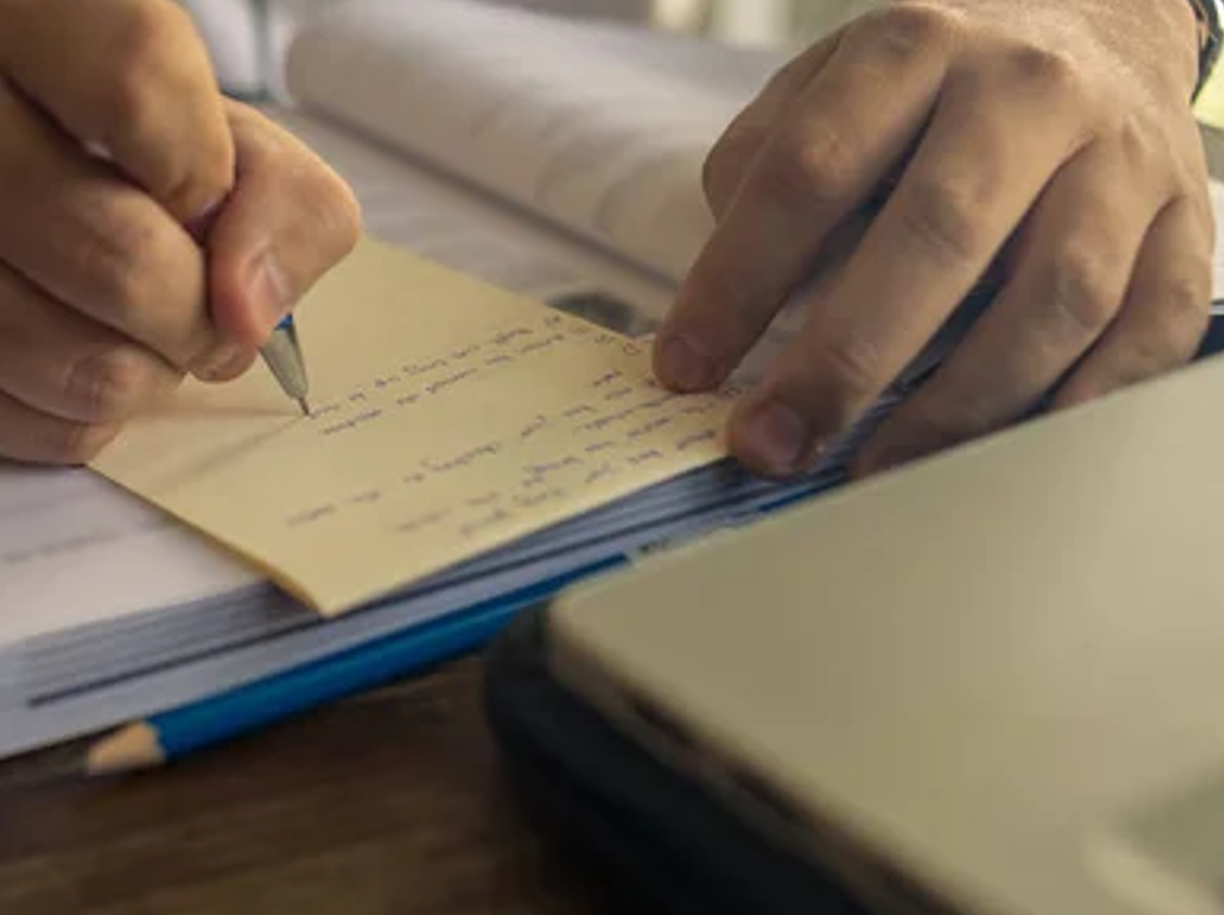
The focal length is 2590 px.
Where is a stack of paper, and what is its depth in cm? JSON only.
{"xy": [316, 500], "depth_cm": 49.1}
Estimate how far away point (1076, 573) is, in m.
0.427
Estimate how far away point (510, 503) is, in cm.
48.7
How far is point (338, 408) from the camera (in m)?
0.529
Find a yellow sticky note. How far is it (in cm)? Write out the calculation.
Position in the image: (418, 433)
Edges: (100, 471), (735, 389)
Size in the image = √((735 - 100)² + (471 - 389)²) = 640 px
True size ≈ 12.7 cm
Distance = focal length · true size / size in the image = 2590 · 12.7 / 640 = 51.4 cm
